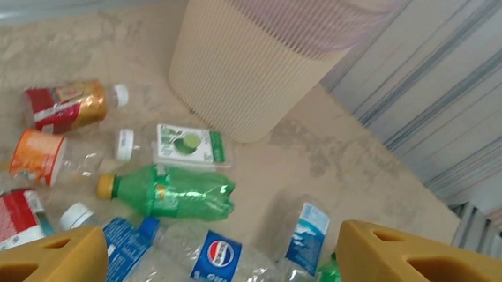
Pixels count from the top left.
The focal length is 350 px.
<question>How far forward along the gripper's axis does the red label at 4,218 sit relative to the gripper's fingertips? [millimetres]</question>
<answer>I'd say 157 millimetres.</answer>
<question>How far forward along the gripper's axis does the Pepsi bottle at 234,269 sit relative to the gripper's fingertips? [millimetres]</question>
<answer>I'd say 180 millimetres.</answer>
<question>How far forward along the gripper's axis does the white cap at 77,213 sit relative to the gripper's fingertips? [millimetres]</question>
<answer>I'd say 197 millimetres.</answer>
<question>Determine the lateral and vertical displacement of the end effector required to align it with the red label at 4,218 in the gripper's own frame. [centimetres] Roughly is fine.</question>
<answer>In the tool frame, pointing the fingers straight at the red label at 4,218 calls for a shift of 19 centimetres to the left and 14 centimetres down.</answer>
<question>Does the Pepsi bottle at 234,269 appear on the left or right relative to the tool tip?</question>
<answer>Right, I think.</answer>
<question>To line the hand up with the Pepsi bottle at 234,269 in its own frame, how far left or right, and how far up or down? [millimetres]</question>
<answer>It's 17 millimetres to the right and 231 millimetres down.</answer>
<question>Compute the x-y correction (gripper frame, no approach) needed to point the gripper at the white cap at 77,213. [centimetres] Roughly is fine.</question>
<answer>The sideways and vertical offset from the gripper's axis to the white cap at 77,213 is 14 centimetres to the left and 17 centimetres down.</answer>
